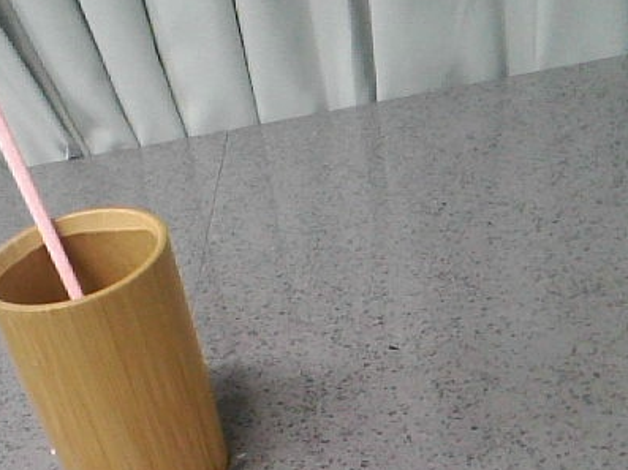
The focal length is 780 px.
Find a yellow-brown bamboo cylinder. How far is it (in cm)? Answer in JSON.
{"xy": [108, 367], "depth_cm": 31.0}
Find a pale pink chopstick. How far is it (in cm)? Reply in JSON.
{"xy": [16, 162], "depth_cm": 33.7}
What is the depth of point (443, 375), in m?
0.407
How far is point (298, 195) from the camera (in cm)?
60.7
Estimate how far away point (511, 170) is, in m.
0.560
